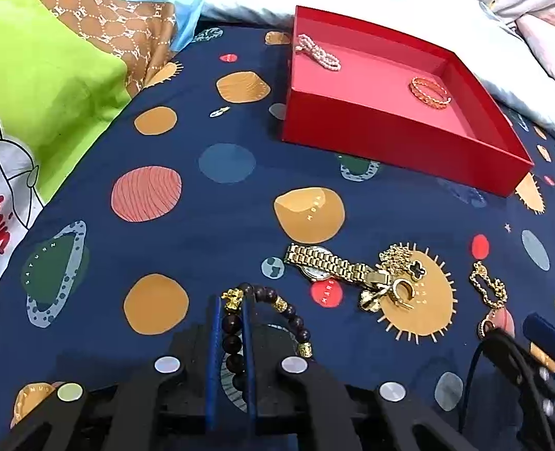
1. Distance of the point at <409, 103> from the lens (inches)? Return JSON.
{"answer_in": 12.9}
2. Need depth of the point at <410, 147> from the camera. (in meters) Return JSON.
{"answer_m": 0.235}
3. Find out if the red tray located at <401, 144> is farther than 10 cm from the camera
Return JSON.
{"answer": true}
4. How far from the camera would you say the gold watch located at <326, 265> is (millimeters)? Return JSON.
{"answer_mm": 187}
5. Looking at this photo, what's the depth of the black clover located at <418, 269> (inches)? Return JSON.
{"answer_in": 8.0}
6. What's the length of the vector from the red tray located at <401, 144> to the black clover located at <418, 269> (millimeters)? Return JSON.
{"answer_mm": 98}
